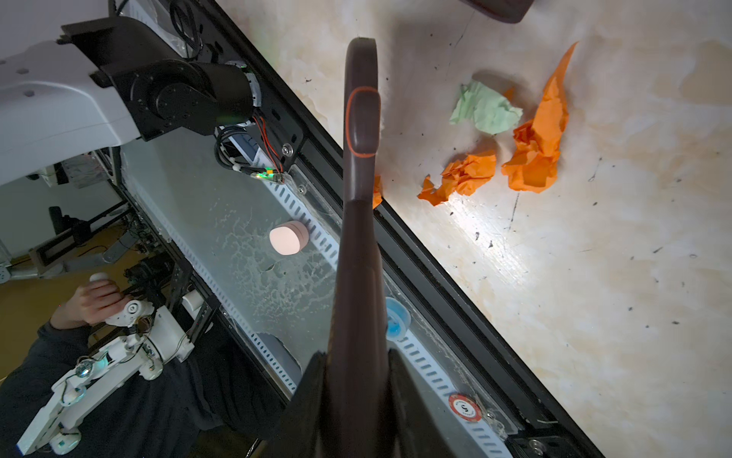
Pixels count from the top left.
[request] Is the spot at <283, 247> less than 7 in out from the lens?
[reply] no
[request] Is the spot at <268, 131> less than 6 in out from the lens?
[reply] no
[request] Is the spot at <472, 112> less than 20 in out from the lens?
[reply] yes
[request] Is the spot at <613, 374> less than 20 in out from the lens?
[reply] yes
